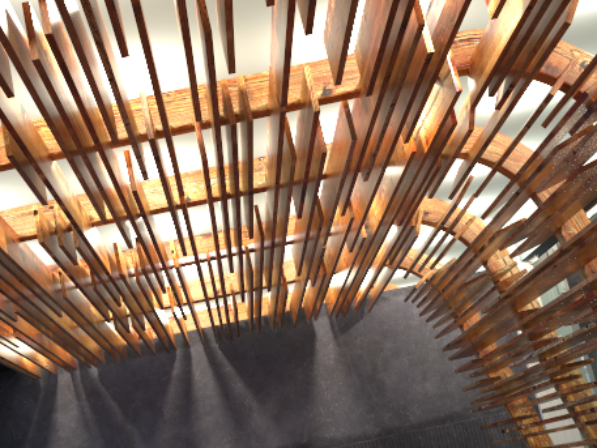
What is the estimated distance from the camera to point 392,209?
23.3ft

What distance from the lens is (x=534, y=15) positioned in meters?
4.27

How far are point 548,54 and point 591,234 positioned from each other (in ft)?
4.56

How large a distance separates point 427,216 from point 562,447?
1764 millimetres

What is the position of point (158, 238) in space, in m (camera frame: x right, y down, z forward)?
(-0.84, 0.09, 6.81)

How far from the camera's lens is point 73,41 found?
3484 millimetres

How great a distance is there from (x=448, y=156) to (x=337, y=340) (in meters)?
5.32

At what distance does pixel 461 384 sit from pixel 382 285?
1.79 m

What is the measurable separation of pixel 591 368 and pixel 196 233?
12.1 feet

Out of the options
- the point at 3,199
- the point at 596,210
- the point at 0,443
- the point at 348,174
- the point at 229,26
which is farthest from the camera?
the point at 0,443

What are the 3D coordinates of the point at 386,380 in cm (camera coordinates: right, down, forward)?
(82, 149, 1120)

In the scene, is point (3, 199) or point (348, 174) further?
point (3, 199)

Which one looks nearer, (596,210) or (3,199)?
(3,199)

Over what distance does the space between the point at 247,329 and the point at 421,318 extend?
5.53 ft

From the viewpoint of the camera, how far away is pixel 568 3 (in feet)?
13.6

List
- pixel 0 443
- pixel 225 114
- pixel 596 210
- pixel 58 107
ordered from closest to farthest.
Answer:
pixel 58 107 → pixel 225 114 → pixel 596 210 → pixel 0 443

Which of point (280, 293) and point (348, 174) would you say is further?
point (280, 293)

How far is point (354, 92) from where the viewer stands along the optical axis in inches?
204

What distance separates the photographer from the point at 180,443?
36.0 feet

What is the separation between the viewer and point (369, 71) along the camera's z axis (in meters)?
4.48

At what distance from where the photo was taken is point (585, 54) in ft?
17.2

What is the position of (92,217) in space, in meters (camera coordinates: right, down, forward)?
(-1.16, -0.04, 6.38)

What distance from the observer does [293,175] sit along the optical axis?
18.6 feet
